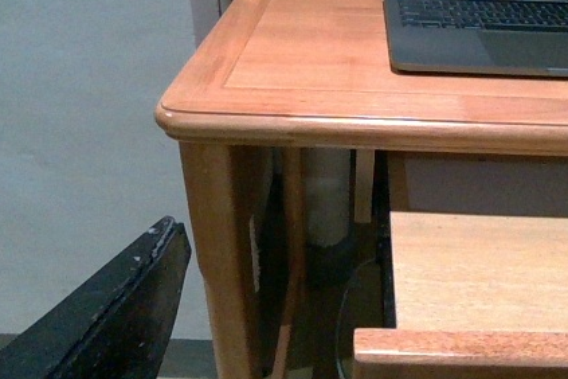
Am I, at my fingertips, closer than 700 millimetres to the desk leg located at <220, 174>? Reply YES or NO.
YES
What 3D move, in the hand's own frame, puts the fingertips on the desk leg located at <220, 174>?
left 114 millimetres, down 166 millimetres, forward 260 millimetres
